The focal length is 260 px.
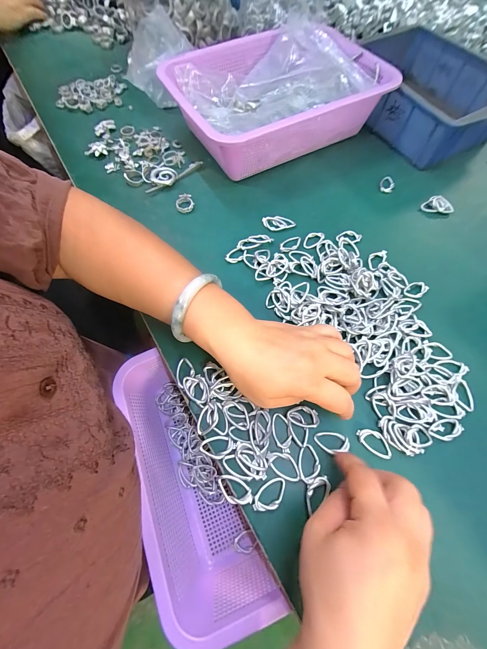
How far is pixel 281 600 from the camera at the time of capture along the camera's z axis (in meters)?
0.22

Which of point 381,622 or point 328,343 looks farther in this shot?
point 328,343

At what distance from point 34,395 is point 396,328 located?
0.33m

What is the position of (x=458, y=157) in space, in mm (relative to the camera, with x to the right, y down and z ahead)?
(339, -263, 409)

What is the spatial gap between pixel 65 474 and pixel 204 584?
0.21 metres

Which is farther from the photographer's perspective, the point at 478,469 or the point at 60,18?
the point at 60,18

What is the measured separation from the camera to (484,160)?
1.350ft

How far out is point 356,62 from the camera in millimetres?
393

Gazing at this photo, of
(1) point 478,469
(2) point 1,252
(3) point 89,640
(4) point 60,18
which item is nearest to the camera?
(3) point 89,640

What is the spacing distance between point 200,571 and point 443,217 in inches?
20.80

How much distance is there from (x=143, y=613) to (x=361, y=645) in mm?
961

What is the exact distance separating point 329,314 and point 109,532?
26.2 cm

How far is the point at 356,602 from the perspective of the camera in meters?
0.14

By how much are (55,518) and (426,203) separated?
1.664 ft

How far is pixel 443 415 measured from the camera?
252 millimetres

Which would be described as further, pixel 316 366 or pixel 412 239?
pixel 412 239

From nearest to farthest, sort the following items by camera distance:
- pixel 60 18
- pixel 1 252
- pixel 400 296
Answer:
pixel 1 252 → pixel 400 296 → pixel 60 18

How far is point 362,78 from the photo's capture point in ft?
1.22

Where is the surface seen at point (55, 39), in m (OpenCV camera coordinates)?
(-0.401, -0.606, 0.553)

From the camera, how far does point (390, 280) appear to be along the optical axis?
314 millimetres

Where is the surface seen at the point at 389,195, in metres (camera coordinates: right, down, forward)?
(0.214, -0.189, 0.381)

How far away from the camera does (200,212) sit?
0.37 meters

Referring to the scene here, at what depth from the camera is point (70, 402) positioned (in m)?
0.19
